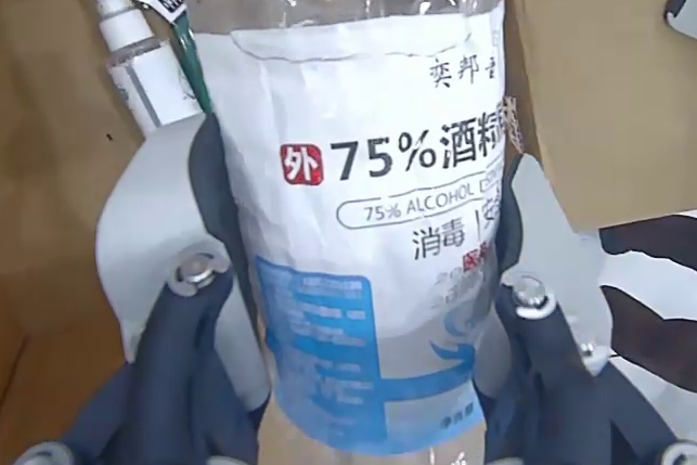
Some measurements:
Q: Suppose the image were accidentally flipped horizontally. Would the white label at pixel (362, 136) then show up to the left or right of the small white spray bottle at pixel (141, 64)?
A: left
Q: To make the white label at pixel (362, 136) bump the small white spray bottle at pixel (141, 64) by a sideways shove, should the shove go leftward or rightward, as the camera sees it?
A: leftward
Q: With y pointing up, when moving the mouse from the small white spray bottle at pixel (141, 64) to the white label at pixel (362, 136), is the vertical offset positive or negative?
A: negative
